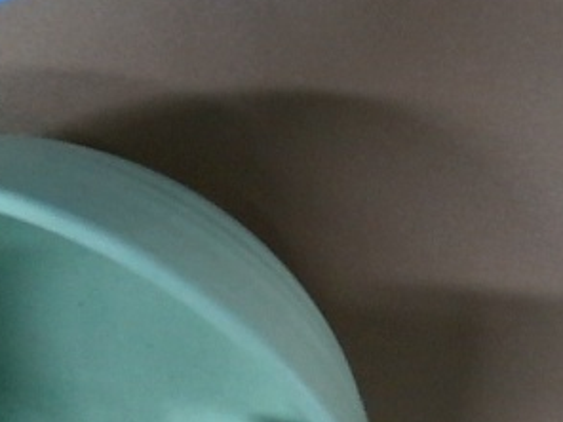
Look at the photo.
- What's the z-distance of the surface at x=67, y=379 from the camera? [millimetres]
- 185 mm.
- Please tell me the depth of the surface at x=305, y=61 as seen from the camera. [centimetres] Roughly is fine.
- I'd say 14 cm.
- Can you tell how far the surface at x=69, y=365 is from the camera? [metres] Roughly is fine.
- About 0.18 m from the camera.
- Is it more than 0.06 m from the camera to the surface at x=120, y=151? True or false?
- true
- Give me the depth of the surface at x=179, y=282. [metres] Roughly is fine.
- About 0.10 m.
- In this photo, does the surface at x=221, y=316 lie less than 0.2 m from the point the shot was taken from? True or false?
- true
